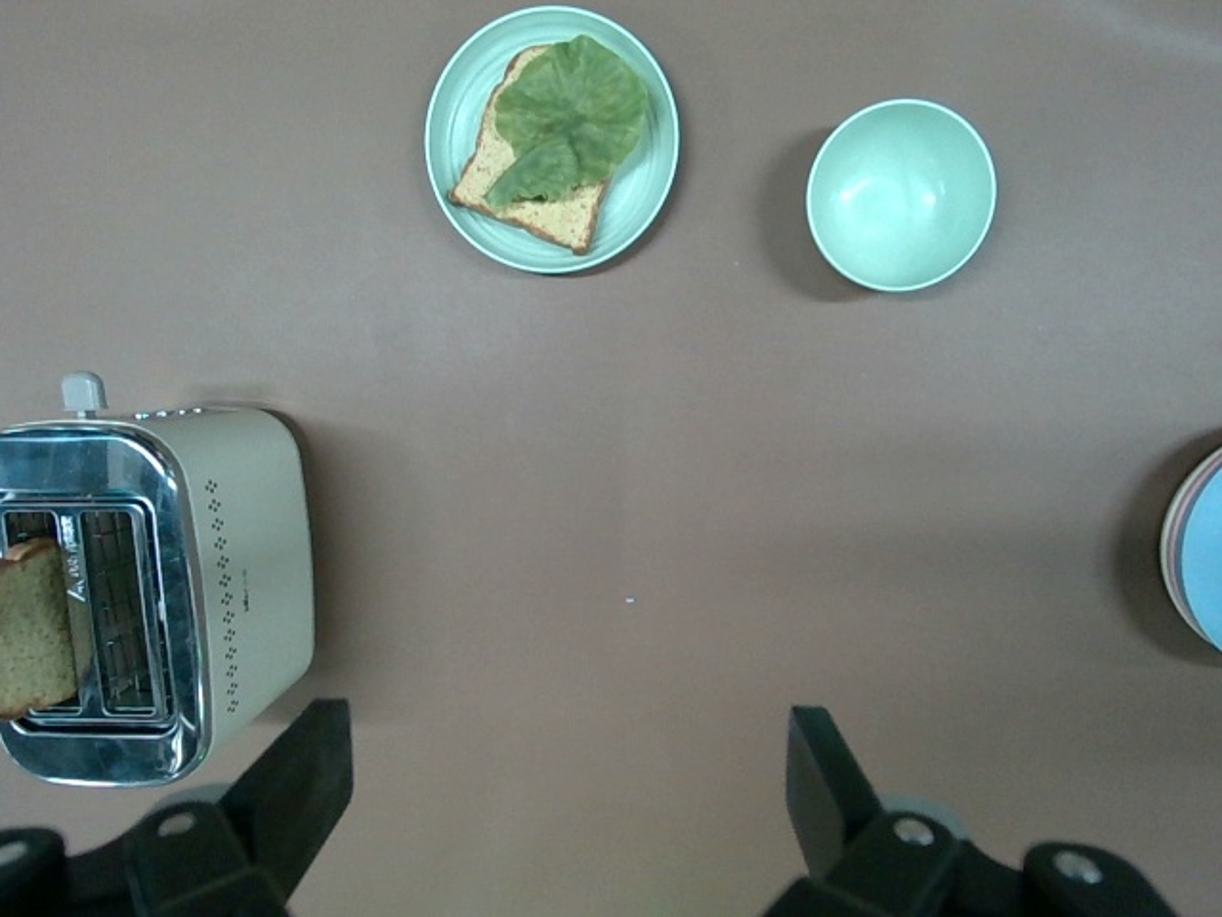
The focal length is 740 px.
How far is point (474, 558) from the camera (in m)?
0.64
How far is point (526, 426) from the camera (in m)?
0.62
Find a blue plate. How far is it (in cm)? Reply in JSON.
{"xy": [642, 182], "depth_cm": 58.3}
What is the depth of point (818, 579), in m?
0.63
